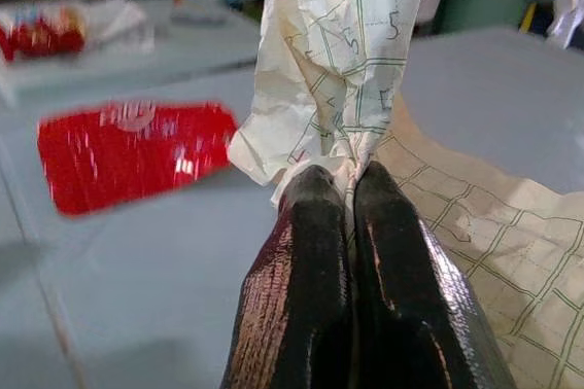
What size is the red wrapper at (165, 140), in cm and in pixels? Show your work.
True size: about 10.7 cm
Opposite edges: (45, 171), (234, 123)
Size in pixels = sqrt((234 - 45)^2 + (171 - 123)^2) = 195 px
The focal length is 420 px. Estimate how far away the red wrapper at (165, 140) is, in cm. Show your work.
Depth = focal length * true size / size in pixels = 420 * 10.7 / 195 = 23.0 cm
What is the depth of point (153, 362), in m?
0.166
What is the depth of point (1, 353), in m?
0.163
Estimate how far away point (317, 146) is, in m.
0.118
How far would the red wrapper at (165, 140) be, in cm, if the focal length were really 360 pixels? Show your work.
Depth = focal length * true size / size in pixels = 360 * 10.7 / 195 = 19.8 cm
